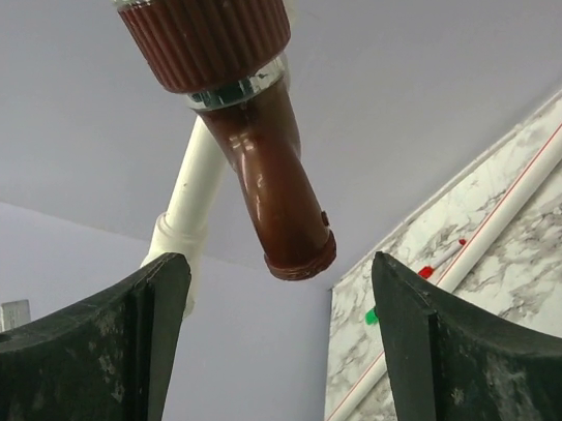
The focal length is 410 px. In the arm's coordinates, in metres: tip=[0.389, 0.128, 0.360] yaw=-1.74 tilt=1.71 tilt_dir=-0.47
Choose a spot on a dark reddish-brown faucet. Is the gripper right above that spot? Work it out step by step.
Dark reddish-brown faucet: pixel (206, 22)
Where the gripper would land: right of the image
Gap right in the image ≈ 0.072 m, ignoring height (the point only appears left of the landing spot because of the viewpoint)
Gap up in the image ≈ -0.025 m
Image right, in the arm's axes = (cos(yaw), sin(yaw)) = (cos(-1.74), sin(-1.74)) = (-0.168, -0.986)
Image up, in the arm's axes = (-sin(yaw), cos(yaw)) = (0.986, -0.168)
Move = gap right × image right + gap up × image up = 0.072 × (-0.168, -0.986) + (-0.025) × (0.986, -0.168) = (-0.037, -0.067) m
Target = tip + move = (0.389, 0.128) + (-0.037, -0.067) = (0.352, 0.061) m
Length of the move = √((-0.037)² + (-0.067)²) = 0.077 m
Lined up (within 0.02 m)? 0.077 ≥ 0.02, so no
